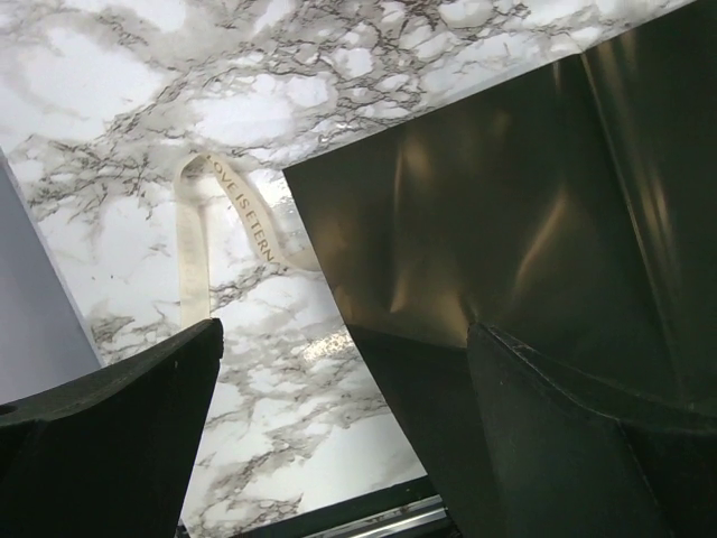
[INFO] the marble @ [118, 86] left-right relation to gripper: left
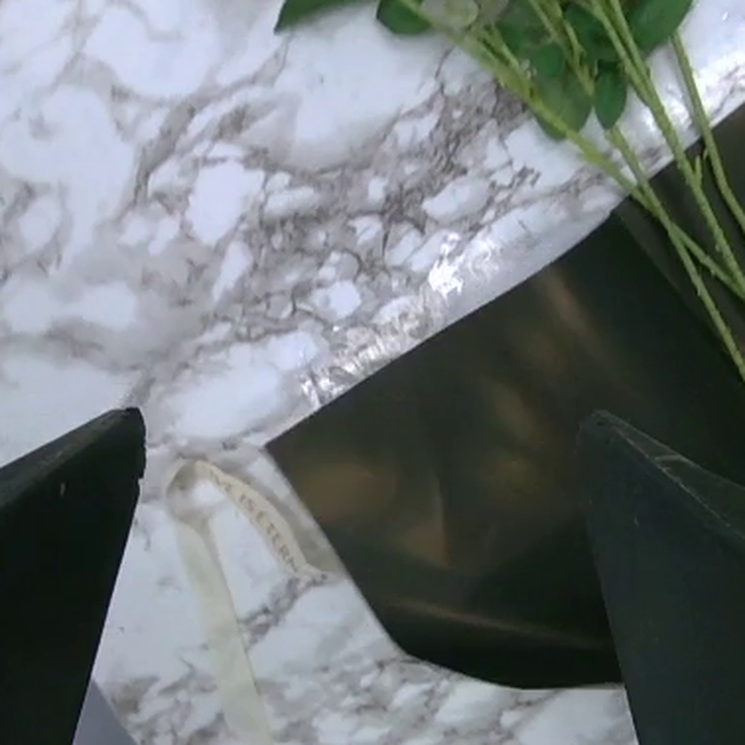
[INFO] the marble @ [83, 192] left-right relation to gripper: left
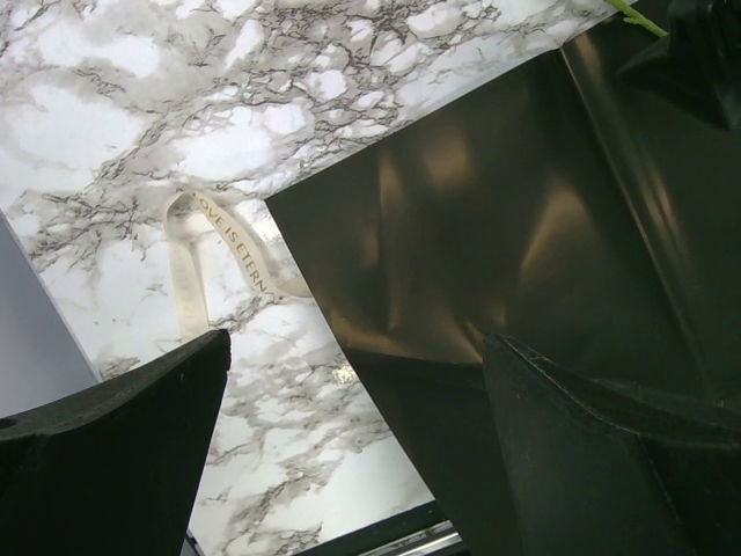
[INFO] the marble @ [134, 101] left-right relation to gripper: left
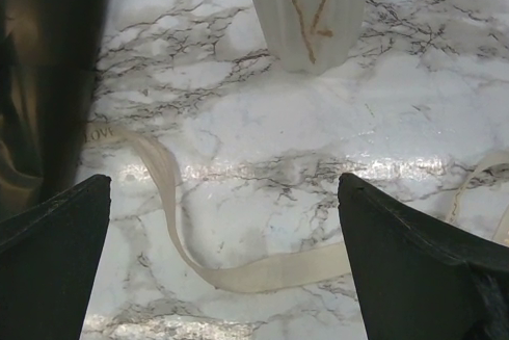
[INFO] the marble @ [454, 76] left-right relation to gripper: right
